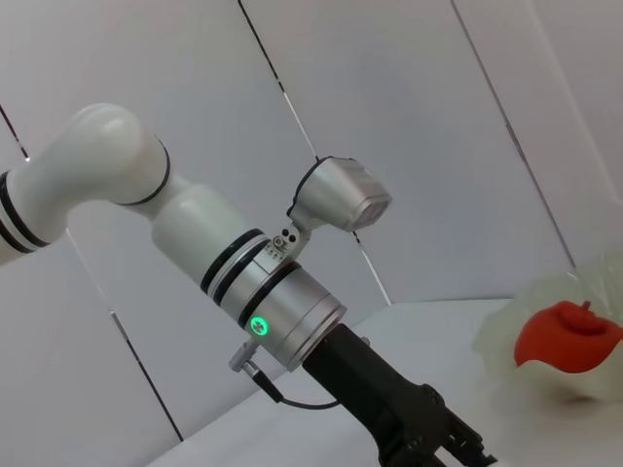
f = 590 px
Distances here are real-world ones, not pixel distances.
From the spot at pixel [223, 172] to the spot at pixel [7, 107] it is 32.0 centimeters.
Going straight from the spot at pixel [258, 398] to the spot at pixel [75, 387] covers 26.2 centimeters.
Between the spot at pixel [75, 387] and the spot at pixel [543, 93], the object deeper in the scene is the spot at pixel [75, 387].
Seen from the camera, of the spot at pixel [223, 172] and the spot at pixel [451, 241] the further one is the spot at pixel [223, 172].
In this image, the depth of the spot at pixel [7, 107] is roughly 84.7 centimeters.
